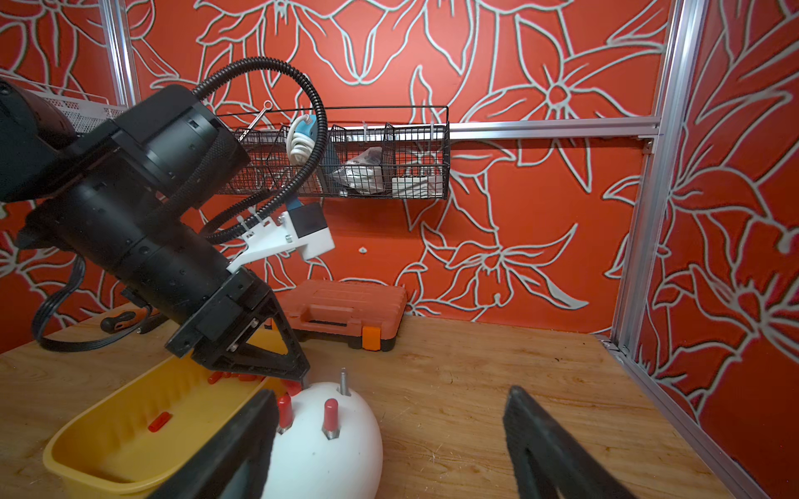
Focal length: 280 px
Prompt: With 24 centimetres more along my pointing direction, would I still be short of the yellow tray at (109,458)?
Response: nope

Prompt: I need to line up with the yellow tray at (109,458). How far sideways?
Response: left 12.7 inches

